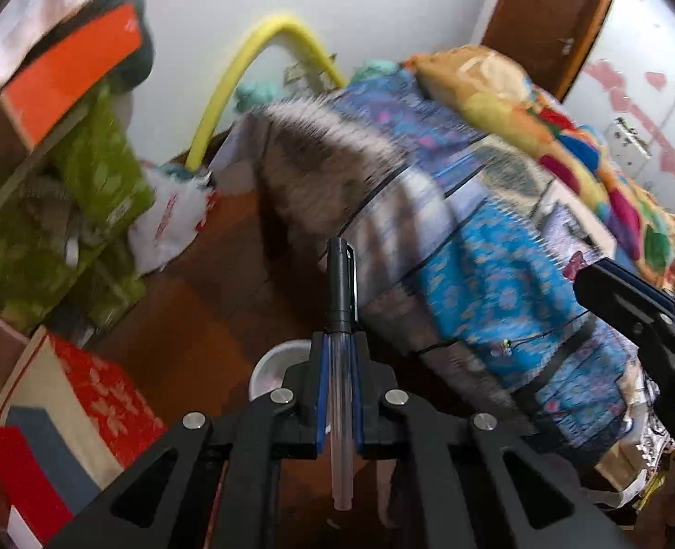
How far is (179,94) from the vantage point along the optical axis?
718mm

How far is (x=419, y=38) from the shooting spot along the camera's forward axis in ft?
4.667

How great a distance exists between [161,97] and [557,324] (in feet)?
3.871

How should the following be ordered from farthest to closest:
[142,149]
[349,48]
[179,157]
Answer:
[349,48]
[179,157]
[142,149]

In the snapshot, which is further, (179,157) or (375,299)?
(179,157)

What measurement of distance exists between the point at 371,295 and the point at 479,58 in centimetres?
81.5

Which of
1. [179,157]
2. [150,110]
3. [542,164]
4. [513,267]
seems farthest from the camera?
[179,157]

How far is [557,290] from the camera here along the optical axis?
334 mm

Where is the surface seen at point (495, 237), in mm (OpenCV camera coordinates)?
(225, -52, 361)

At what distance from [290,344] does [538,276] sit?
445 millimetres

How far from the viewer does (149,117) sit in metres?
0.693

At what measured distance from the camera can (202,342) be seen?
69.2 centimetres

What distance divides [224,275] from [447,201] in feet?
2.149

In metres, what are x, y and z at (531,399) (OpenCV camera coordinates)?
(0.305, 0.199, 0.342)

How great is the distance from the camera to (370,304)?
44.8 cm

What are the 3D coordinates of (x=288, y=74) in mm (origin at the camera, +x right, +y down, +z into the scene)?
(-215, -870, 1010)

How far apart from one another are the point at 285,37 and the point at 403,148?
94.0cm

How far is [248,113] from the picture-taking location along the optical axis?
412 millimetres

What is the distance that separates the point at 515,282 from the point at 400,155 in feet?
0.803

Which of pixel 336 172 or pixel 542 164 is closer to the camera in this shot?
pixel 336 172

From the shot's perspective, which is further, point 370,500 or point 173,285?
point 173,285

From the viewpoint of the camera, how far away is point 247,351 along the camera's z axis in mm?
702

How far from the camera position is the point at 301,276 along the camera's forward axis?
2.733ft
